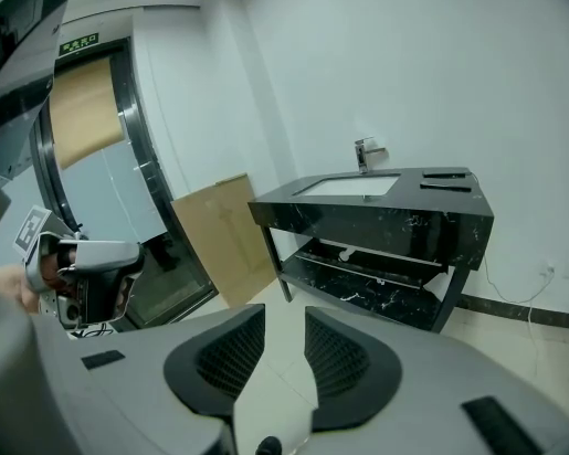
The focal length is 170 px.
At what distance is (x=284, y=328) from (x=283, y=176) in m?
1.06

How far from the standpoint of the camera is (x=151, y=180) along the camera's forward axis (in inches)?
43.78

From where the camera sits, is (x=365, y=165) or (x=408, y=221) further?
(x=365, y=165)

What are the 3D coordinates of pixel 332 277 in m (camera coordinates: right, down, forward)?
(0.267, 0.285, 0.901)

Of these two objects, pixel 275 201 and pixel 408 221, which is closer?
pixel 408 221

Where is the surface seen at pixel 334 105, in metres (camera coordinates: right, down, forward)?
(0.273, -0.673, 0.775)

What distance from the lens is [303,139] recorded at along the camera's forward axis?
1.03 meters

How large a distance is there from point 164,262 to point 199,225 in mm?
583

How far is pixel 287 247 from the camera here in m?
1.42

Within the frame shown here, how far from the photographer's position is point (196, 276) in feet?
4.82

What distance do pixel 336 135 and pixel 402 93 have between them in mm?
414

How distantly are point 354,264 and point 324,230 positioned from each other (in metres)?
0.48

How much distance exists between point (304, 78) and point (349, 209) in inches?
35.15

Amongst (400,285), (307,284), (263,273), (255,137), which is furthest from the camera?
(263,273)

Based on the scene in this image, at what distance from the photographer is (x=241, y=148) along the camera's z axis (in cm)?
120.6

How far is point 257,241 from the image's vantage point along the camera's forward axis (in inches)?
55.66

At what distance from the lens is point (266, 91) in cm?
94.5

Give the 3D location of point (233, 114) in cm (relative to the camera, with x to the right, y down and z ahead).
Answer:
(-38.1, -84.3, 107.3)

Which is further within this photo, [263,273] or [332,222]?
[263,273]

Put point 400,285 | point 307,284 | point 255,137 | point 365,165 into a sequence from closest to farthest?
point 400,285 → point 365,165 → point 307,284 → point 255,137

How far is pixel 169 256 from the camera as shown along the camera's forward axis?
4.240 ft

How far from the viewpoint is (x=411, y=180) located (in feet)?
1.69

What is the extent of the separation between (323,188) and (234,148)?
2.715ft
